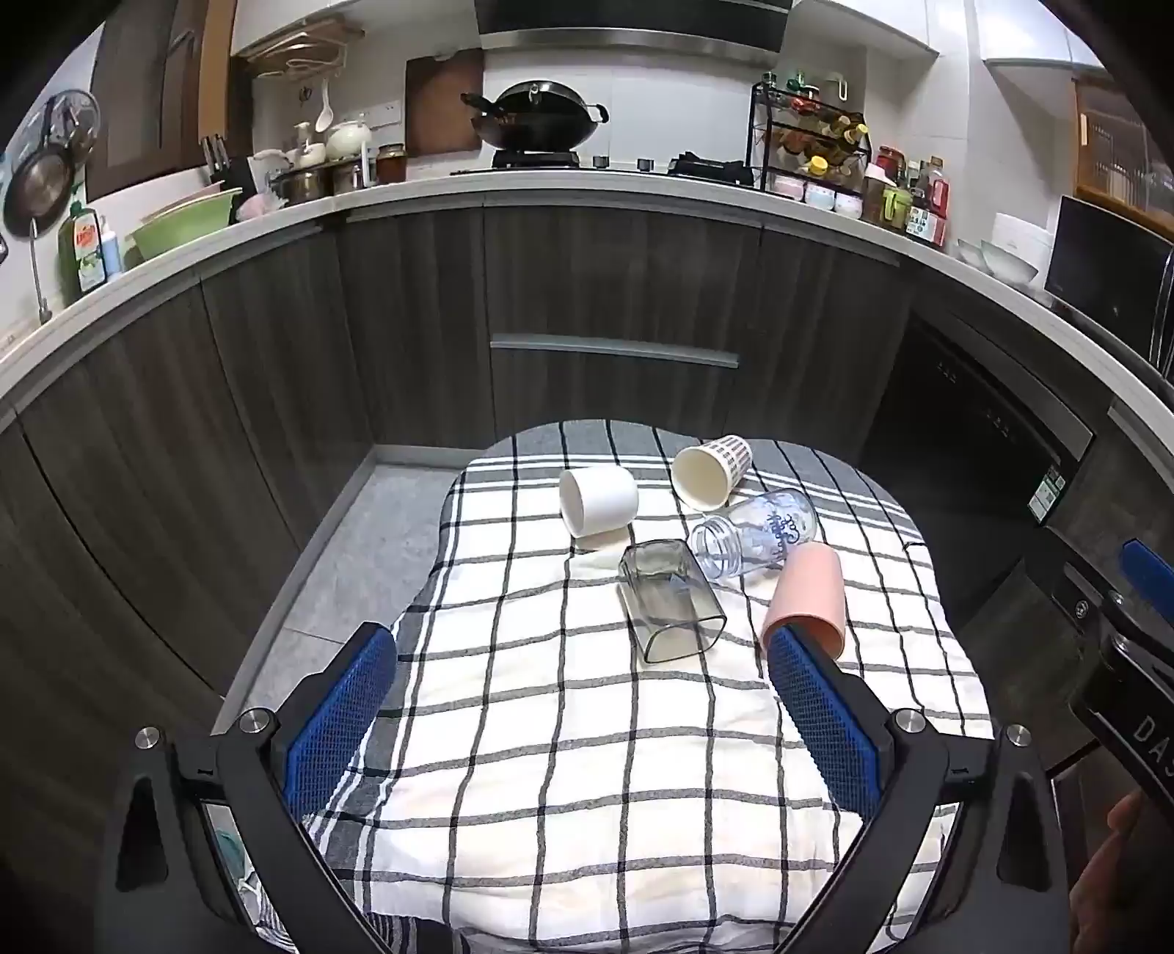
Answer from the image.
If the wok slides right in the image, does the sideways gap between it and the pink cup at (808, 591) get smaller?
yes

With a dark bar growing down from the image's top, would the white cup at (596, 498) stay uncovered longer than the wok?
yes

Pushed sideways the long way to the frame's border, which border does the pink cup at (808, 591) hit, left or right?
left

